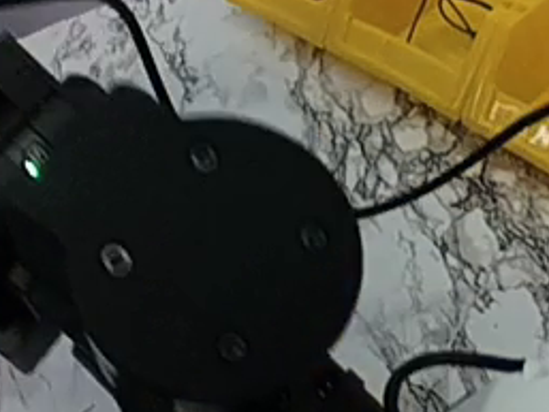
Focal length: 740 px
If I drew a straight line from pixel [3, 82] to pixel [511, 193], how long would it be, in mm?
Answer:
About 310 millimeters.
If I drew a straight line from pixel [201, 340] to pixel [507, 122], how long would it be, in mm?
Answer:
About 317 millimeters.
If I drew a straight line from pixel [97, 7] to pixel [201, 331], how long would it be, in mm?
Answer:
About 614 millimeters.
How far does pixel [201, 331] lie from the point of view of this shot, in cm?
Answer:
13.8 centimeters.
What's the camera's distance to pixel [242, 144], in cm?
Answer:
Pixel [242, 144] sits about 14.8 centimeters away.
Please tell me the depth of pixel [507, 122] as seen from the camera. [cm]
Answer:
Estimated at 40.8 centimeters.
